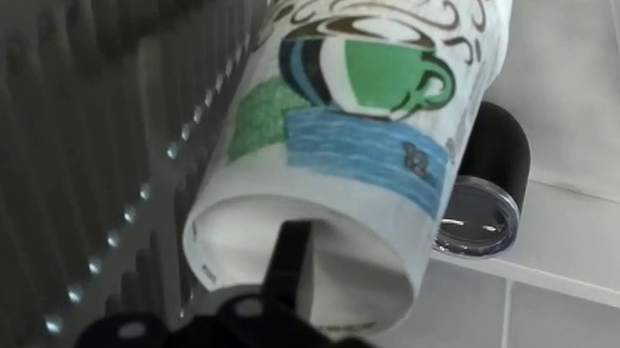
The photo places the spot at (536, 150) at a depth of 0.548 meters.
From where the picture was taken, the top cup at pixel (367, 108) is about 0.162 meters away.
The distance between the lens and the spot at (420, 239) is 0.161 meters.
